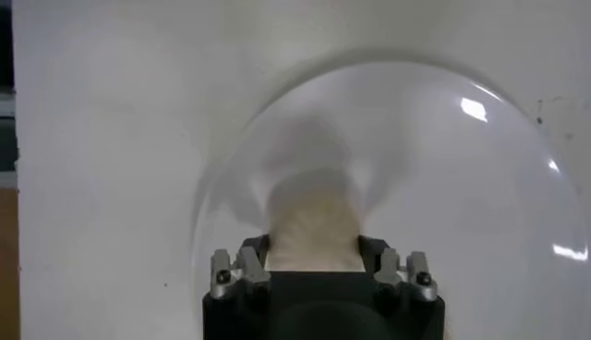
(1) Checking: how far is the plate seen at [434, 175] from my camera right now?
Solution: It's about 10.1 in away.
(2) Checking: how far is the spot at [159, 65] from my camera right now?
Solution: It's about 9.7 in away.
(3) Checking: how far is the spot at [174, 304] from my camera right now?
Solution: It's about 9.6 in away.
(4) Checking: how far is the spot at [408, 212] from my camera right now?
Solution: It's about 10.1 in away.
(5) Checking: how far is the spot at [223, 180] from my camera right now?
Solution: It's about 9.4 in away.
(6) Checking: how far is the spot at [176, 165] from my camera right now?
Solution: It's about 9.7 in away.
